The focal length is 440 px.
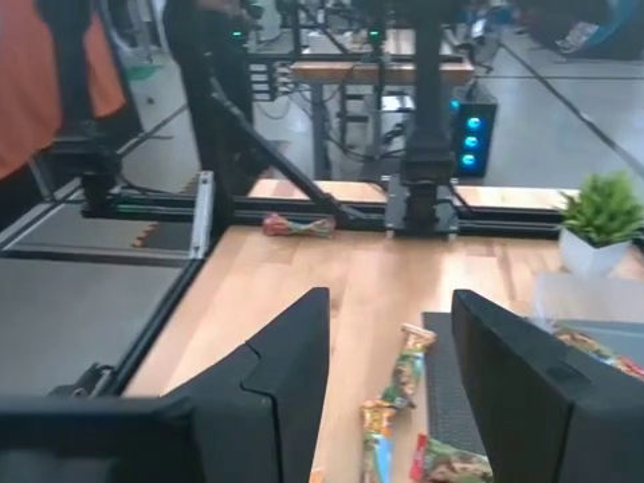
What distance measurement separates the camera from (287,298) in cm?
62.9

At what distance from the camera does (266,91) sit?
2045 millimetres

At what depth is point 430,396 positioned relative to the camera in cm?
47.6

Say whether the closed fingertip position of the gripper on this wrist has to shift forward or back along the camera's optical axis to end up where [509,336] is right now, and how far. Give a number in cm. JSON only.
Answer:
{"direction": "back", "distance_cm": 3.3}

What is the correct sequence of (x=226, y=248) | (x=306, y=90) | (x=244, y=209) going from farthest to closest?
(x=306, y=90) > (x=244, y=209) > (x=226, y=248)

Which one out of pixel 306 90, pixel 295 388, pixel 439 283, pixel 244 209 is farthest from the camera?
pixel 306 90

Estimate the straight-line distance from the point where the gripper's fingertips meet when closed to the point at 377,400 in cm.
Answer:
39.9

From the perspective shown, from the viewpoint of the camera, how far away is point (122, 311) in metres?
1.83

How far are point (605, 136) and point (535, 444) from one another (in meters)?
3.79

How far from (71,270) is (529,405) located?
2359 mm

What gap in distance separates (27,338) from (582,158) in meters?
3.23

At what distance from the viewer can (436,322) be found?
1.867 feet

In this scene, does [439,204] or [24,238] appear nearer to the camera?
[439,204]

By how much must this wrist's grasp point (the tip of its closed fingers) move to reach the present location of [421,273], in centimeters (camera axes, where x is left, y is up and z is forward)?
(-13.7, -3.1, 55.1)

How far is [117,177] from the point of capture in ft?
2.75

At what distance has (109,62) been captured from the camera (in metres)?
3.16

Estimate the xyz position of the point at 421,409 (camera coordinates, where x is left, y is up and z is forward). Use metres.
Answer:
(-0.109, -0.182, 0.463)

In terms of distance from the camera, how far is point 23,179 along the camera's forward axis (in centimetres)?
250.3

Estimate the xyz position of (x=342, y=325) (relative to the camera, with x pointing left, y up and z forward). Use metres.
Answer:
(-0.029, -0.111, 0.578)

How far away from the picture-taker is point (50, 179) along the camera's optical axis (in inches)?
105.97

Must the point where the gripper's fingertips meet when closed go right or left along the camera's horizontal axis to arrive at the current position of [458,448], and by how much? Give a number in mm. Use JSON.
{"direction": "right", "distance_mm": 118}

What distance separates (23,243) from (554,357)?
275.3cm

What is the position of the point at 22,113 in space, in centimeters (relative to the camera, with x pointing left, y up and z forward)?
(159.5, 68.5, 240.5)

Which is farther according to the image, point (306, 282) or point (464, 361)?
point (306, 282)

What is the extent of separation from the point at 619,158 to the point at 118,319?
10.251 feet

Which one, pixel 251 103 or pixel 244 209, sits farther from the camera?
pixel 251 103

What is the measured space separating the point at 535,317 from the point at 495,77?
4663 millimetres
